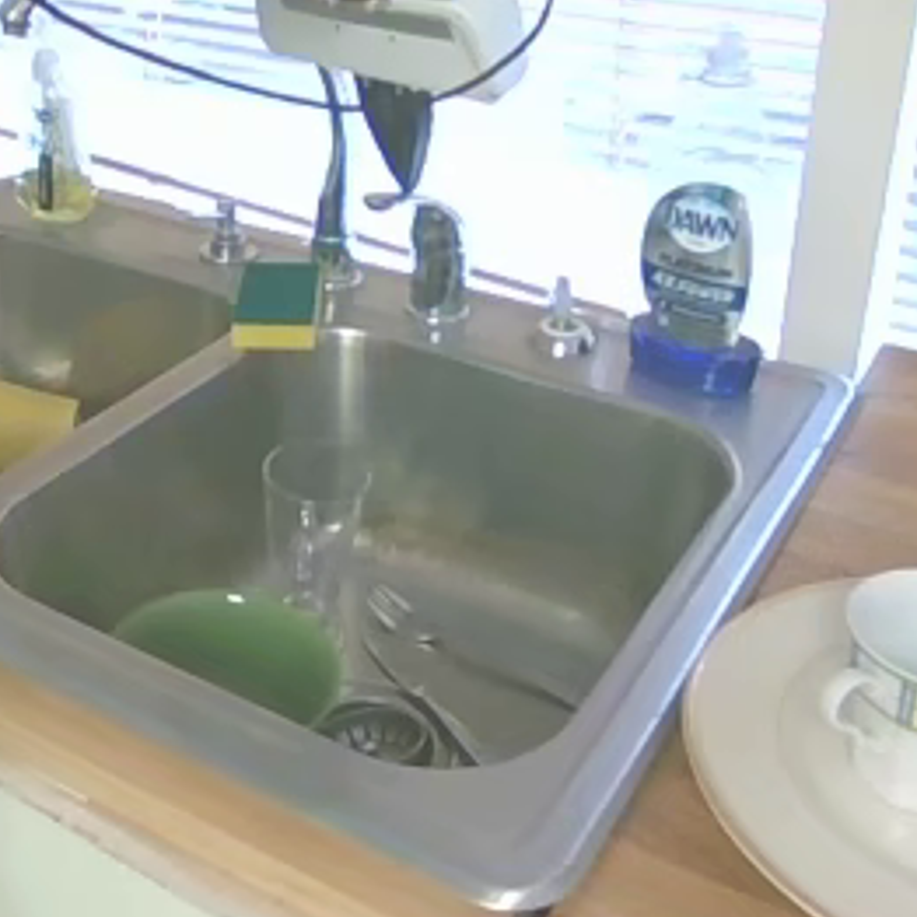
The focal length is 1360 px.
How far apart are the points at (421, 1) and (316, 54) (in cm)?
12.4
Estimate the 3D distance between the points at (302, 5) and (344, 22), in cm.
3.8
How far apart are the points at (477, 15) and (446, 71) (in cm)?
5.1
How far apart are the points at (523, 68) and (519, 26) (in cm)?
2.6
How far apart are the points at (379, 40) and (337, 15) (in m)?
0.037
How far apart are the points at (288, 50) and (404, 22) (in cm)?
11.4
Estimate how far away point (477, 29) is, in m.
0.790
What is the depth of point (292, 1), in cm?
89.9
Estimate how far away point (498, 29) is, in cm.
80.2
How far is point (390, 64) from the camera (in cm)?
86.4
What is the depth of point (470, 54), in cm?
80.4
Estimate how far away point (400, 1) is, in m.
0.809
